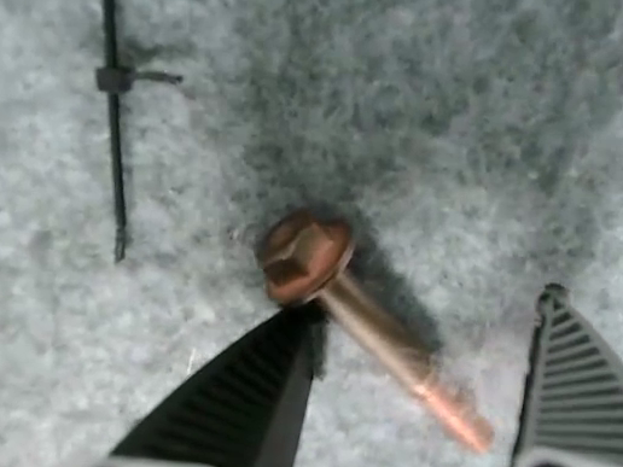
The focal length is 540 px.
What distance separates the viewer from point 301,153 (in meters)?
0.112

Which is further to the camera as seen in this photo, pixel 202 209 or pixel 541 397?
pixel 202 209

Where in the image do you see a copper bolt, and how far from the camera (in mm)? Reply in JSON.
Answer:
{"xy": [360, 322], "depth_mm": 121}

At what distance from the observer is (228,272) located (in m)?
0.120

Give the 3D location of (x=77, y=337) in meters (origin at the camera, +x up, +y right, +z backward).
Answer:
(-0.023, -0.051, -0.123)

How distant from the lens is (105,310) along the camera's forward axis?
0.399 feet

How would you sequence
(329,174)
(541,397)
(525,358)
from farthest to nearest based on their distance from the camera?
(525,358) → (329,174) → (541,397)

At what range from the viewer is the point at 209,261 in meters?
0.119

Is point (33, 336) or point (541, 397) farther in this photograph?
point (33, 336)

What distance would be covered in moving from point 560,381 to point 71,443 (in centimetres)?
11.1

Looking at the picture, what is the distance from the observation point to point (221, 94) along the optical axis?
10.7cm

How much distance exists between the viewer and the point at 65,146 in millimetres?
109

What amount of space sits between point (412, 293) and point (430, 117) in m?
0.041

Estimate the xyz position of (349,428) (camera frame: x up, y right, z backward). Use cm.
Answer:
(-5.0, 1.0, -13.8)

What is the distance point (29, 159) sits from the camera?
11.0 cm

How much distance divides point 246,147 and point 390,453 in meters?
0.088

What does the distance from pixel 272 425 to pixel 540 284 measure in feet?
0.238

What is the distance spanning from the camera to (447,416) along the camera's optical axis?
0.433 ft
